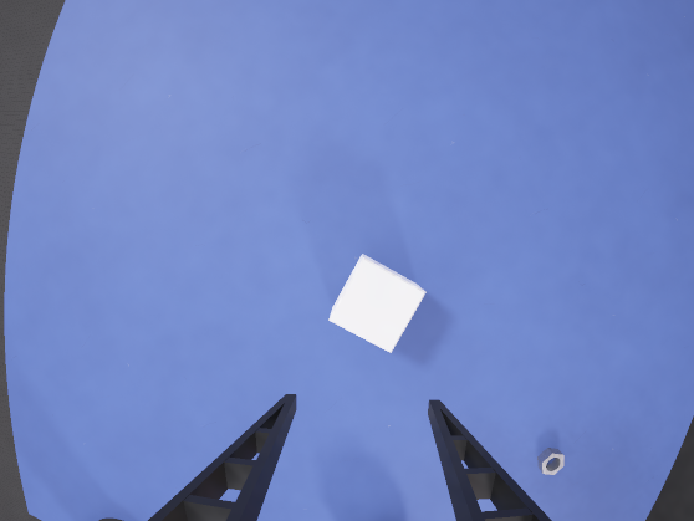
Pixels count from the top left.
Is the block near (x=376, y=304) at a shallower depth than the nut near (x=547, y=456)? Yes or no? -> Yes.
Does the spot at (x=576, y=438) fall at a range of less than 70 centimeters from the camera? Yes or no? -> Yes.
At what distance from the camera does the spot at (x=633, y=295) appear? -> 26.6 centimeters.
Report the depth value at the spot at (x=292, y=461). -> 28.1 centimeters.
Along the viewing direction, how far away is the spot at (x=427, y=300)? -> 27.0 centimeters.
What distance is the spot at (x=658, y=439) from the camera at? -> 27.4 centimeters.
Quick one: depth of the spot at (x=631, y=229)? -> 26.3 centimeters.
